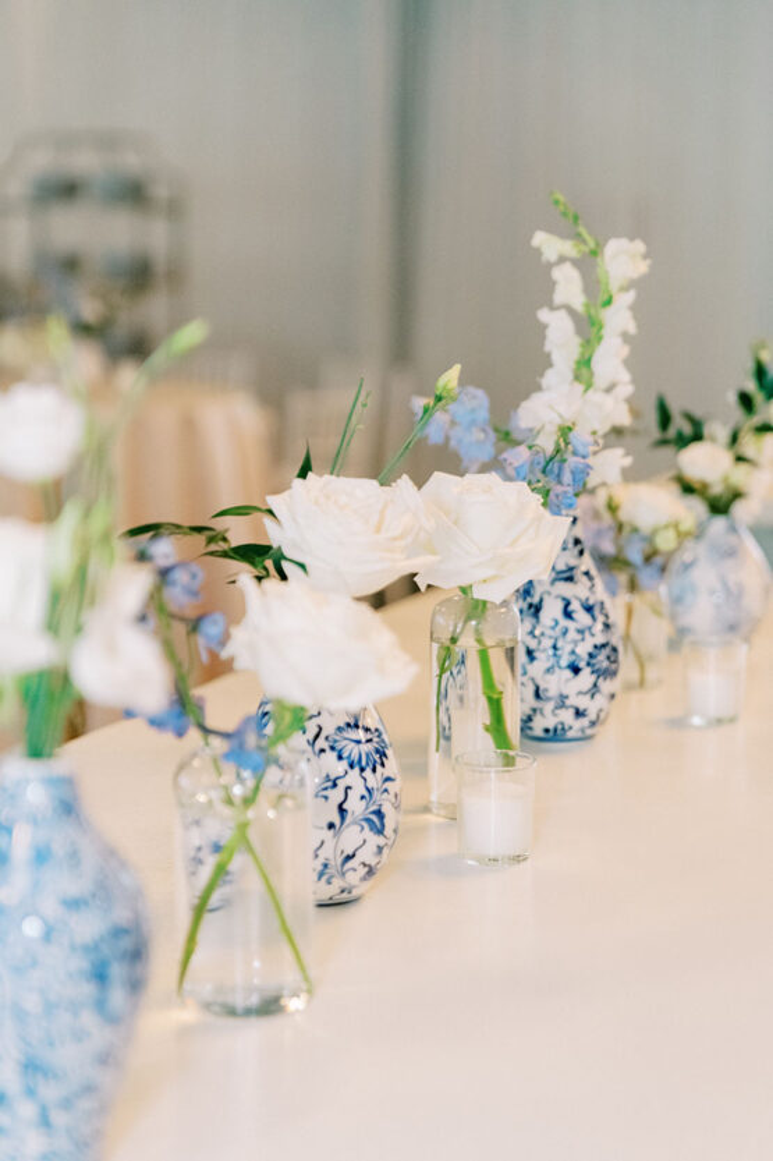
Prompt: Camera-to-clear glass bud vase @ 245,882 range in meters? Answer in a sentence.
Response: I'd estimate 1.08 m.

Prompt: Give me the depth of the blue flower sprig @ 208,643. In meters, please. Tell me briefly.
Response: Around 1.02 m.

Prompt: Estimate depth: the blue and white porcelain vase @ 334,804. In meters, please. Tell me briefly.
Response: Close to 1.20 m.

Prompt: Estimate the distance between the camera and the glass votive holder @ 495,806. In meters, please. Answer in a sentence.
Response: I'd estimate 1.30 m.

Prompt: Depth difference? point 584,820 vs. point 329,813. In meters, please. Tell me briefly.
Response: About 0.21 m further away.

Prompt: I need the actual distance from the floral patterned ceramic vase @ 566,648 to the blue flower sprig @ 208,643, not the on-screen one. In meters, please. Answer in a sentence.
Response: It's about 0.61 m.

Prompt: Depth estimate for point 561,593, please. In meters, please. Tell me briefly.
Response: Roughly 1.60 m from the viewpoint.

